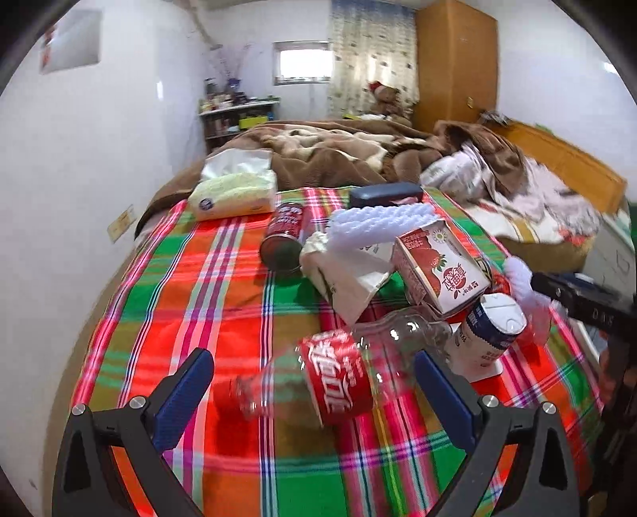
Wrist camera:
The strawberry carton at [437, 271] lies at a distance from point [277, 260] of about 15.7 cm.
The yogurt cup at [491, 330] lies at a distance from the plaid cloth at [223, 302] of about 23.2 cm.
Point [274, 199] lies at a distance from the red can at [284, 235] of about 14.3 cm.
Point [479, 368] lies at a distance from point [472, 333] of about 3.9 cm.
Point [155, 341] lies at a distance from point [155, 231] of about 24.4 cm.
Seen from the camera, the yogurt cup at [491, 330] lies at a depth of 13.5 cm.
